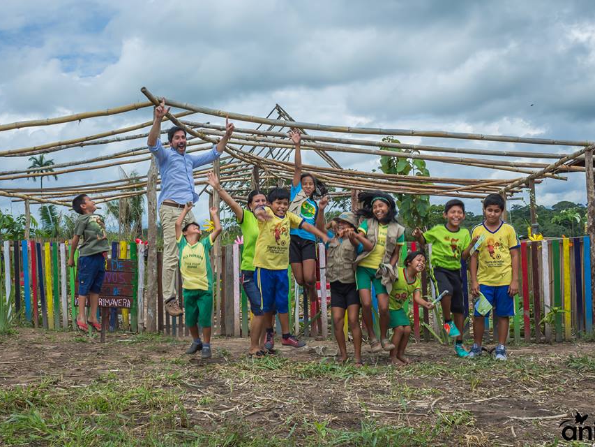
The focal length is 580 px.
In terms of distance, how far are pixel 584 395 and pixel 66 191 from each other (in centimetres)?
1066

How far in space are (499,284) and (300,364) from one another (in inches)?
86.2

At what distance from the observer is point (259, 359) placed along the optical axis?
18.9 feet

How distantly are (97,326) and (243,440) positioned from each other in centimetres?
431

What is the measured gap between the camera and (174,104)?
256 inches

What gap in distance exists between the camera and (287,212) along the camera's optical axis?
6.09 metres

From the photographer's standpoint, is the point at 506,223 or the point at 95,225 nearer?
the point at 506,223

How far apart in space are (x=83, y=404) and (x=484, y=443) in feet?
9.08

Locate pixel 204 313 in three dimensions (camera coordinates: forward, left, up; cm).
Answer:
(575, 93, -90)

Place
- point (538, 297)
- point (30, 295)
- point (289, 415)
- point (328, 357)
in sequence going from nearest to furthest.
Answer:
point (289, 415) < point (328, 357) < point (538, 297) < point (30, 295)

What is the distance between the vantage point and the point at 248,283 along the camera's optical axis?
5996 mm

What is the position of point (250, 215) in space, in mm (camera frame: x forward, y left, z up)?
(5973, 481, 83)

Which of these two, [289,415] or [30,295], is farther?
[30,295]

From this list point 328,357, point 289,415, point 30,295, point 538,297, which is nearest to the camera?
point 289,415

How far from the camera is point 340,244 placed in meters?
5.71

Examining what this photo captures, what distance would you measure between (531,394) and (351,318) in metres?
1.68

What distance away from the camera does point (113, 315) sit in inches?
315

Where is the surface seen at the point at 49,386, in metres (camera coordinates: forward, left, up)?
(4.77, 2.05, -1.35)

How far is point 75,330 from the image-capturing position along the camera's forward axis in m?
8.24

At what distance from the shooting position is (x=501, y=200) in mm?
5906

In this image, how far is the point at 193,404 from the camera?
170 inches

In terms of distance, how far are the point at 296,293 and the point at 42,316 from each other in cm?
386

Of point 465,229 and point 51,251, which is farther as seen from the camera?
point 51,251
